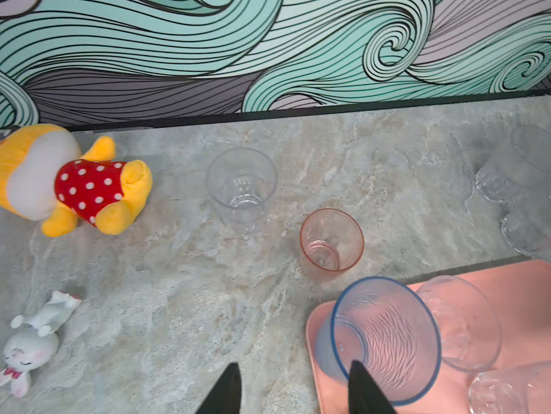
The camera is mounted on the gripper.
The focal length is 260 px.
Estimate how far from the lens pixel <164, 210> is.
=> 39.9 cm
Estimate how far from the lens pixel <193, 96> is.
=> 49.0 cm
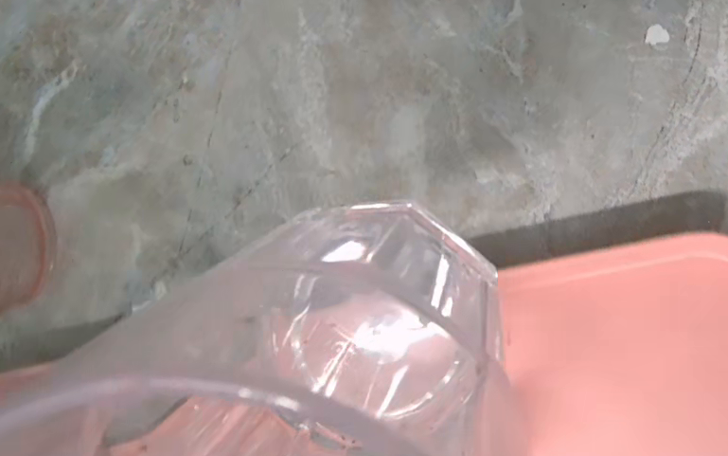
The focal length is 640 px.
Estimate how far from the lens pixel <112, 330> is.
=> 32.7 cm
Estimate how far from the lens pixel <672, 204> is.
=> 21.4 cm
